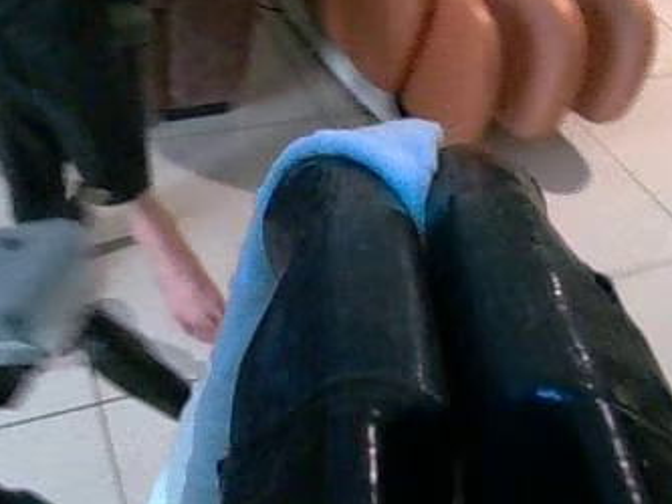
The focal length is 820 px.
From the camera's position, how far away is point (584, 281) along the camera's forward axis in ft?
0.259

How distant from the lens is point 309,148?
3.58 inches

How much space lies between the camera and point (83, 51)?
93.5cm

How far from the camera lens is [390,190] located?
8.4cm

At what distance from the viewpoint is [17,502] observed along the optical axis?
300 millimetres

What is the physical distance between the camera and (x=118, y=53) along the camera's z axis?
0.962 metres

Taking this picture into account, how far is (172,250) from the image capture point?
1.100m
